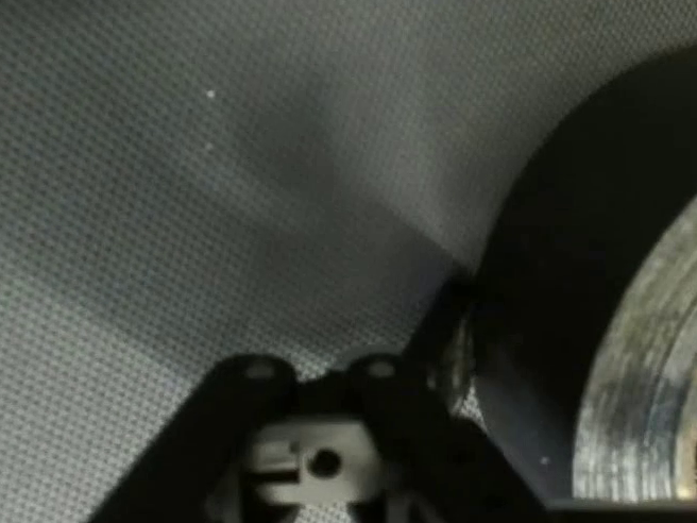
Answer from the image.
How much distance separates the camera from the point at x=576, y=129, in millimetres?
Roughly 154 millimetres.
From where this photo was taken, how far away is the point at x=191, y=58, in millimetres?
Roughly 131 millimetres.
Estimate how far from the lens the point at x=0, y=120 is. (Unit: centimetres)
Roughly 12.4 centimetres.
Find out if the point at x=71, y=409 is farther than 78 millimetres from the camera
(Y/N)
Y.
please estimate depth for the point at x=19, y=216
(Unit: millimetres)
Roughly 130 millimetres.
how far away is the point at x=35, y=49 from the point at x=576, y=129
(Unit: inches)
Roughly 3.9 inches.
